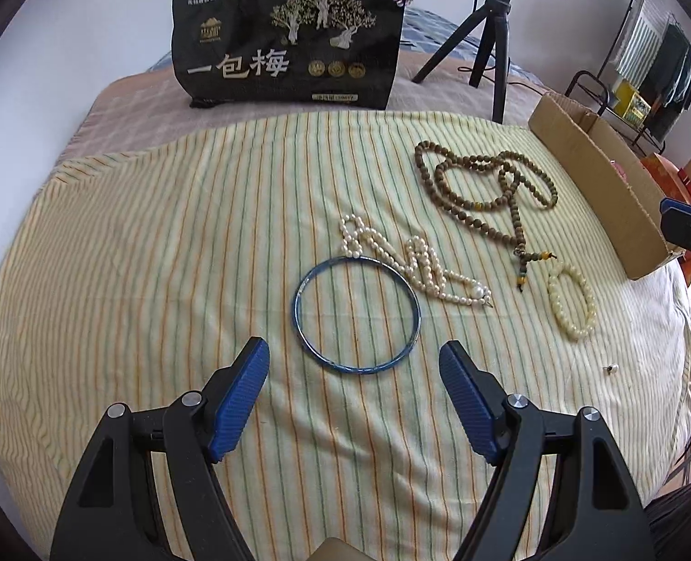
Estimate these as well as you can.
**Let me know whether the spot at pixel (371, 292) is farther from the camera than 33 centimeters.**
No

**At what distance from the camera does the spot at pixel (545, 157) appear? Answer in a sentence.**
The depth is 25 centimeters.

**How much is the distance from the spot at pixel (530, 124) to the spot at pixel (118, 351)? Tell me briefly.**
~49 centimeters

